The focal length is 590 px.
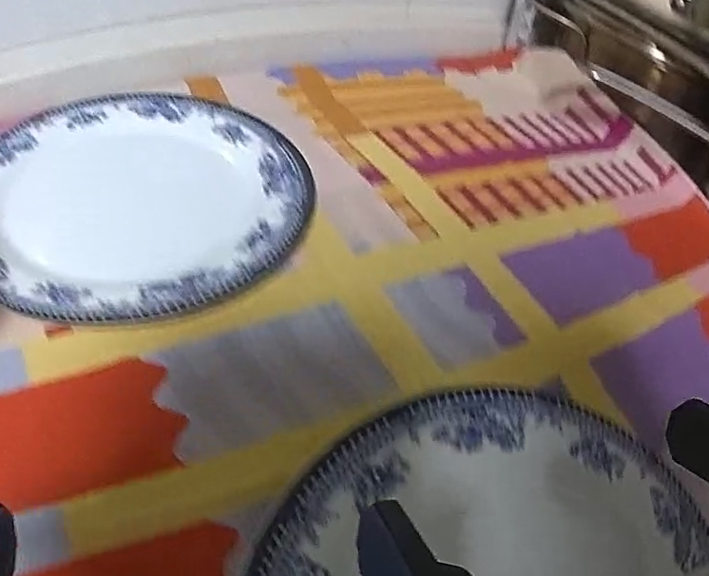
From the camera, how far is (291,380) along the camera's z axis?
0.834 ft

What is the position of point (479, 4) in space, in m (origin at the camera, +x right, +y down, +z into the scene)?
(0.146, -0.290, 0.550)

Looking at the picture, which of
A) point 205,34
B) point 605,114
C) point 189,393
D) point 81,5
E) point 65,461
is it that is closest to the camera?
point 65,461

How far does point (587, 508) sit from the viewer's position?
8.68 inches

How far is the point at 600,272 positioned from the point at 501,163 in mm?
115

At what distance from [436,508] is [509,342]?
11.8cm

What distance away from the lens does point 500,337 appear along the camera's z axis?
0.300 metres

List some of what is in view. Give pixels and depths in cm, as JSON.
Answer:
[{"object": "patterned cloth", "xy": [2, 461], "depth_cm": 19.4}]

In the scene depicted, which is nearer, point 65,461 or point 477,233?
point 65,461

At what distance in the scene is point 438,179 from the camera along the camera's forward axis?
0.395 meters

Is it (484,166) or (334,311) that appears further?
(484,166)

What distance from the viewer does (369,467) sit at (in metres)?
0.204

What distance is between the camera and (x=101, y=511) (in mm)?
192

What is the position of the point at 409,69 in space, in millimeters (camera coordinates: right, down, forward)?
(58, -195, 504)

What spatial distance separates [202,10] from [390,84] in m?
0.165

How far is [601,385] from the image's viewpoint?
0.962 feet

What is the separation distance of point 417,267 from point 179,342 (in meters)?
0.139

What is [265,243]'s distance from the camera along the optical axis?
298 millimetres
